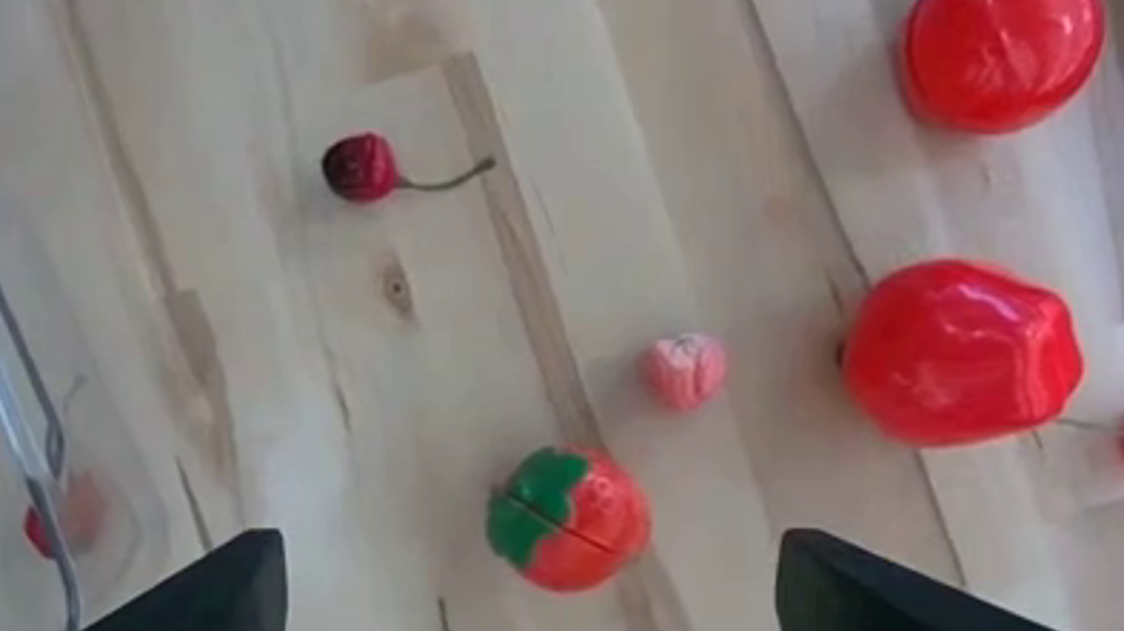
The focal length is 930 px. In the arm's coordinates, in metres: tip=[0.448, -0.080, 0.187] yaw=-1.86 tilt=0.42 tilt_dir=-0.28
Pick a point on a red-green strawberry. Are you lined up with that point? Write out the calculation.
Red-green strawberry: at (571, 512)
Where the gripper would land: (505, 507)
Error right in the picture ≈ 0.018 m
Error up in the picture ≈ -0.001 m
Picture right, in the arm's axes = (cos(yaw), sin(yaw)) = (cos(-1.86), sin(-1.86)) = (-0.285, -0.958)
Picture up, in the arm's axes = (-sin(yaw), cos(yaw)) = (0.958, -0.285)
Move = error right × picture right + error up × picture up = 0.018 × (-0.285, -0.958) + (-0.001) × (0.958, -0.285) = (-0.006, -0.017) m
Target = tip + move = (0.448, -0.080) + (-0.006, -0.017) = (0.442, -0.097) m
Length of the move = √((-0.006)² + (-0.017)²) = 0.018 m
Lined up (within 0.02 m)? 0.018 < 0.02, so yes
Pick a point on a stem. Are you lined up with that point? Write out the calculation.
Stem: at (426, 187)
Where the gripper would land: (505, 507)
Error right in the picture ≈ -0.025 m
Error up in the picture ≈ 0.103 m
Picture right, in the arm's axes = (cos(yaw), sin(yaw)) = (cos(-1.86), sin(-1.86)) = (-0.285, -0.958)
Picture up, in the arm's axes = (-sin(yaw), cos(yaw)) = (0.958, -0.285)
Move = error right × picture right + error up × picture up = -0.025 × (-0.285, -0.958) + 0.103 × (0.958, -0.285) = (0.106, -0.005) m
Target = tip + move = (0.448, -0.080) + (0.106, -0.005) = (0.554, -0.085) m
Length of the move = √(0.106² + (-0.005)²) = 0.106 m
Lined up (within 0.02 m)? 0.106 ≥ 0.02, so no
